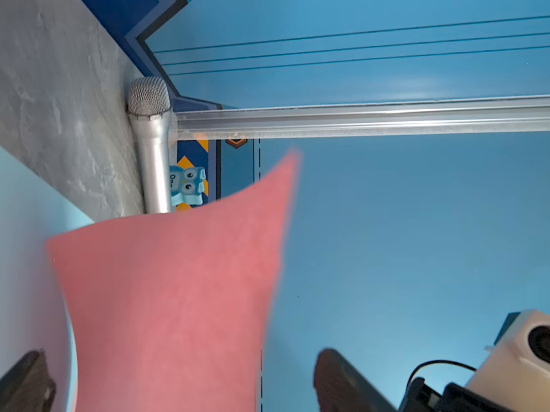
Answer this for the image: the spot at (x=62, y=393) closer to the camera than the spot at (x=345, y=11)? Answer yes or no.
Yes

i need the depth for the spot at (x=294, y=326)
66.8 centimeters

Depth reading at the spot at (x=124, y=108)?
32.7 centimeters

